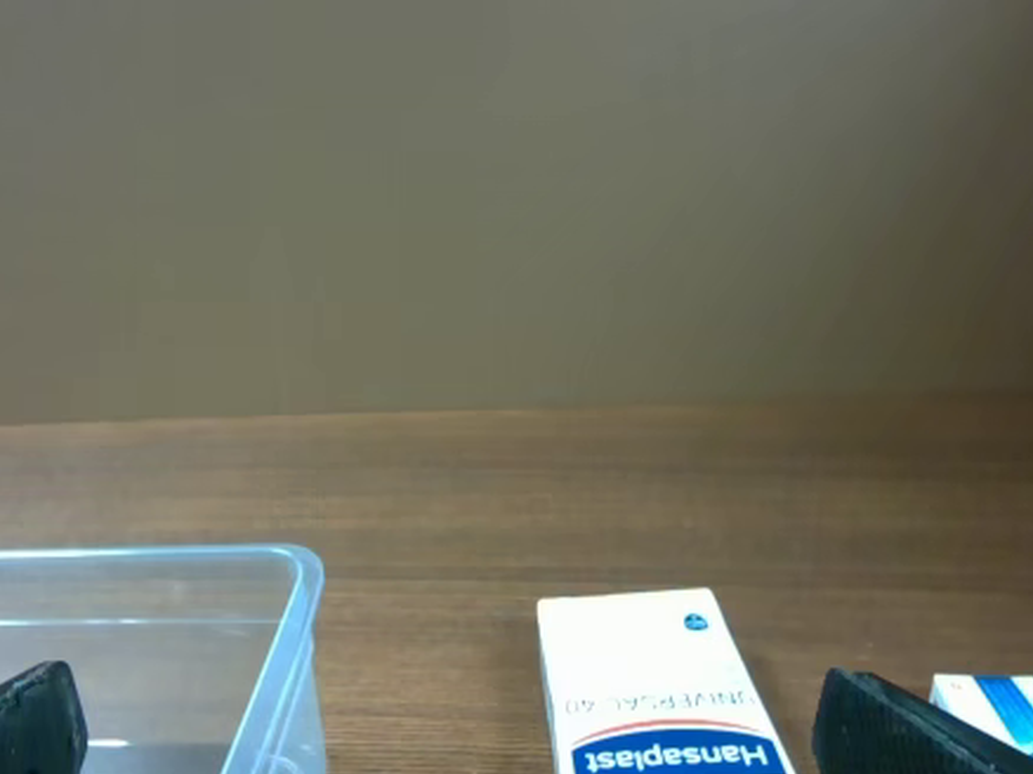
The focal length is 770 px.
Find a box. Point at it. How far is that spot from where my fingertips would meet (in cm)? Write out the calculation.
Where the fingertips would meet: at (467, 703), depth ≈ 9.5 cm
Box: at (661, 732), depth ≈ 27.9 cm
Forward = object depth - fingertip depth = 27.9 - 9.5 = 18.4 cm
Right of the fingertips ≈ 7.1 cm
Down from the fingertips ≈ 7.9 cm
Distance = sqrt(forward^2 + right^2 + down^2) = sqrt(18.4^2 + 7.1^2 + 7.9^2) = 21.2 cm
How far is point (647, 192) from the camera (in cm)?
55.6
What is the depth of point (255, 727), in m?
0.213
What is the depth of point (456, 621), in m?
0.400
